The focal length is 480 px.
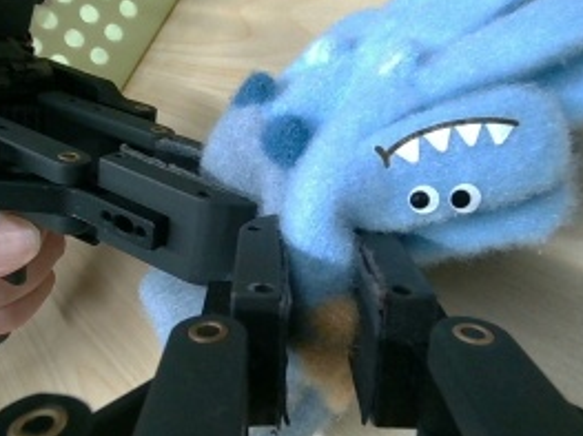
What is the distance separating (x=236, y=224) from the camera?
0.312 feet

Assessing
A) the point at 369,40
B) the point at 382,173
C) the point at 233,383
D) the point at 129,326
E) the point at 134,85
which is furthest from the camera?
the point at 134,85

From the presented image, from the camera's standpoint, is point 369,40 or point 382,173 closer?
point 382,173

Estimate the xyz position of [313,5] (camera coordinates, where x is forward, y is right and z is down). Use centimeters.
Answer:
(20.0, 0.9, -8.8)

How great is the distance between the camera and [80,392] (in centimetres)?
19.8

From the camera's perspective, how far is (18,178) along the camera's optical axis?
0.114 metres

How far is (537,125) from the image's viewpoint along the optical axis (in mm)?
80

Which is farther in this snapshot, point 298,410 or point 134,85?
point 134,85

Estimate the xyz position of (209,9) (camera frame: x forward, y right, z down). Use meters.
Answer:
(0.249, -0.043, -0.109)

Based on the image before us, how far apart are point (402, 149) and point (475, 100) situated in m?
0.015

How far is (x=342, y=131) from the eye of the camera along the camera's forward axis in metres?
0.090

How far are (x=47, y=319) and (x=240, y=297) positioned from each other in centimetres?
20.5

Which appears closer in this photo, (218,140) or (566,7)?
(566,7)

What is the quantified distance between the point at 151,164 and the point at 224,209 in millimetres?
29

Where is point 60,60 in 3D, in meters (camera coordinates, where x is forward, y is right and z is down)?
(0.241, -0.119, -0.081)

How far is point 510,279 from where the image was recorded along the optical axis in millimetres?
119

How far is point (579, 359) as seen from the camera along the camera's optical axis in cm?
10.5

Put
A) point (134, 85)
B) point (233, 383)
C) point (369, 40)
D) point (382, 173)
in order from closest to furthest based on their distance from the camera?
point (233, 383) → point (382, 173) → point (369, 40) → point (134, 85)

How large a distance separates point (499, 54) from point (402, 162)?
0.089ft

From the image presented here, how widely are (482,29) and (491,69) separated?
0.010 meters

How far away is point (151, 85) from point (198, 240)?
0.620ft

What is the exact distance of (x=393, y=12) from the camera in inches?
4.53

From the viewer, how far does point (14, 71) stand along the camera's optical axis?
0.514 ft
